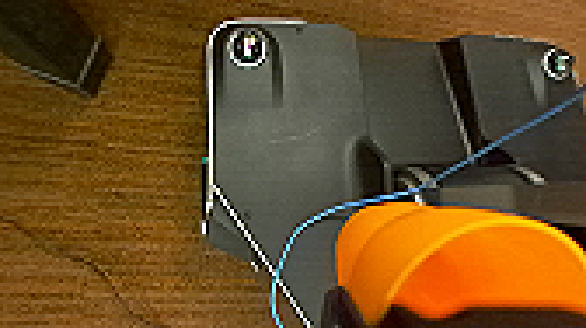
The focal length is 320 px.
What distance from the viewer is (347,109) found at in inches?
18.38

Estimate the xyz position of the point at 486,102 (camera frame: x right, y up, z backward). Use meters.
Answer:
(0.324, 0.103, -0.529)

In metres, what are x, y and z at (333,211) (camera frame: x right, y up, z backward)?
(0.053, -0.062, -0.416)

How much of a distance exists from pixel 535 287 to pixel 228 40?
0.448 m

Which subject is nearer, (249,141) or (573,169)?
(249,141)

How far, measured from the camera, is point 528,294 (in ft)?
0.420

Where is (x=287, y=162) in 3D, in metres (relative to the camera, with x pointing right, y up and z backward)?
(-0.007, 0.003, -0.429)

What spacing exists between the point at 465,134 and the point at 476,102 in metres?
0.054

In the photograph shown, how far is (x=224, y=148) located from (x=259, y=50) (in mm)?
154

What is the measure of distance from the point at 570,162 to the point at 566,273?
0.565 meters

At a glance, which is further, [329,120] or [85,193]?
[85,193]

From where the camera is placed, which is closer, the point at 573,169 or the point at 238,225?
the point at 238,225

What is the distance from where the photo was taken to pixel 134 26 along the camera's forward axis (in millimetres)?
569

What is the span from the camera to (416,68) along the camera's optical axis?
0.562 metres

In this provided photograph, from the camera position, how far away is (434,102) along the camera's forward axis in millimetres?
552

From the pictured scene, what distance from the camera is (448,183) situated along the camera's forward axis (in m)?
0.355

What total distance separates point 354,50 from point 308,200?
250 millimetres

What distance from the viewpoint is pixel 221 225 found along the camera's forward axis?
41.7cm

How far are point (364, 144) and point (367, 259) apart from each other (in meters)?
0.344

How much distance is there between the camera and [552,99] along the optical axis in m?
0.556

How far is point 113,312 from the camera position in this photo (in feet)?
1.928
